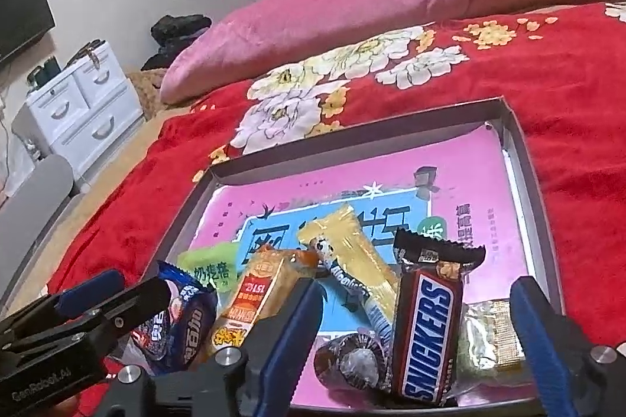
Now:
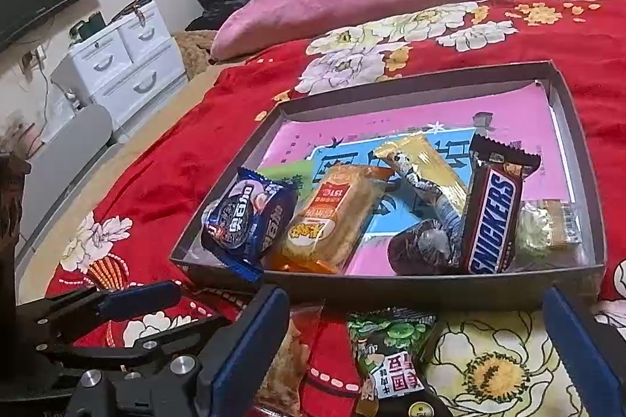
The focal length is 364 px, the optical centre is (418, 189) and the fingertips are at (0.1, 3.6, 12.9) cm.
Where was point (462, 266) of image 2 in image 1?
[395, 392]
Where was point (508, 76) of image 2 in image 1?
[453, 119]
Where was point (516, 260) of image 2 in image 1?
[460, 381]
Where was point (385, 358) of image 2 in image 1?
out of view
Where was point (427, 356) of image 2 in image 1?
out of view
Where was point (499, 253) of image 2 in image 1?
[437, 374]
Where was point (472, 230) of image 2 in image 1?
[402, 352]
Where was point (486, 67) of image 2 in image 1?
[427, 111]
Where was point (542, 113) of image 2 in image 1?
[495, 163]
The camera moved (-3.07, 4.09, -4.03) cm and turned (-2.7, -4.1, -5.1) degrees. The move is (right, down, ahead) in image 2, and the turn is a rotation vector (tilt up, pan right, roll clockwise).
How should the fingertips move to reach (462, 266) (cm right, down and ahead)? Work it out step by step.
Match in image 1: (395, 392)
Lens distortion: too large to triangulate
Depth ~ 18.8 cm
Right of the camera = (x - centre x) * depth / focal length = (462 - 418) * 18.8 / 364 = 2.3 cm
Down from the camera = (y - centre y) * depth / focal length = (266 - 189) * 18.8 / 364 = 4.0 cm
Offset = (right, down, depth) - fingertips = (2.3, 4.0, 18.8) - (0.1, 3.6, 12.9) = (2.2, 0.4, 5.9) cm
Between the fingers? no
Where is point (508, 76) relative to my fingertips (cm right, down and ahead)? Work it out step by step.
Match in image 1: (453, 119)
Lens distortion: too large to triangulate
Depth ~ 33.2 cm
Right of the camera ~ 8.7 cm
Down from the camera ~ -10.9 cm
Offset = (right, down, depth) - fingertips = (8.7, -10.9, 33.2) - (0.1, 3.6, 12.9) = (8.6, -14.5, 20.3) cm
Between the fingers? no
